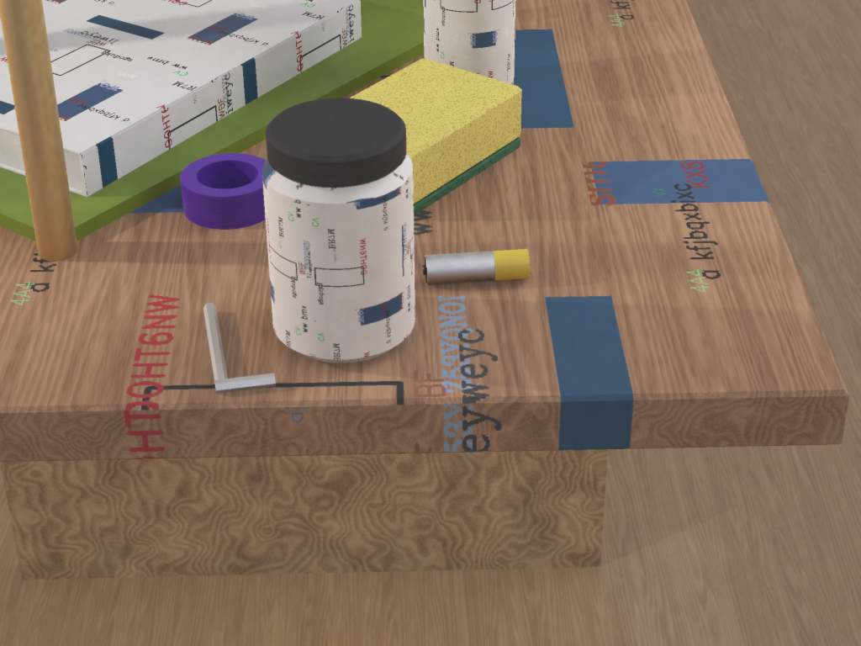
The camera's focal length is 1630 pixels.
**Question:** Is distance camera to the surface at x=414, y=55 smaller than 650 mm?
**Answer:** No.

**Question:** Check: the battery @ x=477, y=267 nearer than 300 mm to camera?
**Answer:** No.

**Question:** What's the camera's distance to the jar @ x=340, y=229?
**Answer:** 690 mm.

